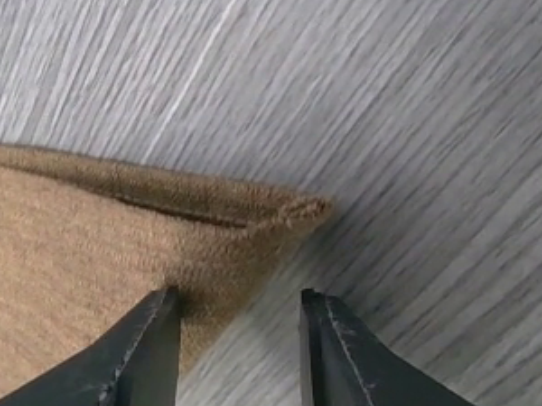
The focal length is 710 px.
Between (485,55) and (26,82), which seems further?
(26,82)

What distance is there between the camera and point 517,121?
0.12 metres

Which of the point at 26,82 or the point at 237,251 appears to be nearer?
the point at 237,251

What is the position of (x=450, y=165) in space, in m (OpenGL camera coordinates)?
(0.034, 0.007, -0.133)

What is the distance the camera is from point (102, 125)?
18.5cm

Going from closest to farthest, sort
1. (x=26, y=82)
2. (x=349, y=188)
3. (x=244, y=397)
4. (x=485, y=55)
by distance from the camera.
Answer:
(x=485, y=55) → (x=349, y=188) → (x=244, y=397) → (x=26, y=82)

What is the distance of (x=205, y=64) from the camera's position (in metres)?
0.16

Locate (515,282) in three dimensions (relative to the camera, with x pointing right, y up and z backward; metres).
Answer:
(0.045, -0.015, -0.130)

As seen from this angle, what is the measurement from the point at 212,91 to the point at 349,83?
35 mm

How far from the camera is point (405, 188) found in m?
0.14

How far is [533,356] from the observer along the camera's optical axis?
0.13 metres

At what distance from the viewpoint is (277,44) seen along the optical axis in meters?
0.15

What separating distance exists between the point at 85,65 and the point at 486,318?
0.384ft

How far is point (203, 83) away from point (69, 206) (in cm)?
5.2

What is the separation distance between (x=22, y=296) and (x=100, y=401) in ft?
0.44

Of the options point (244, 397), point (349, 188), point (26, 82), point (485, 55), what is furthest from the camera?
point (26, 82)

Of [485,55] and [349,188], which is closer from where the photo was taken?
[485,55]

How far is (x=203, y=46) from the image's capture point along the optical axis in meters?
0.16

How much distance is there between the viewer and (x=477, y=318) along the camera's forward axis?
136 mm

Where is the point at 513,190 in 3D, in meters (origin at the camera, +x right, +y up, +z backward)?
(0.043, 0.002, -0.128)

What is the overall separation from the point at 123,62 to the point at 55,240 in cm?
5.3

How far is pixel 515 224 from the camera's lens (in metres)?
0.13

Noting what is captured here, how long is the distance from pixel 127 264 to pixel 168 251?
17mm
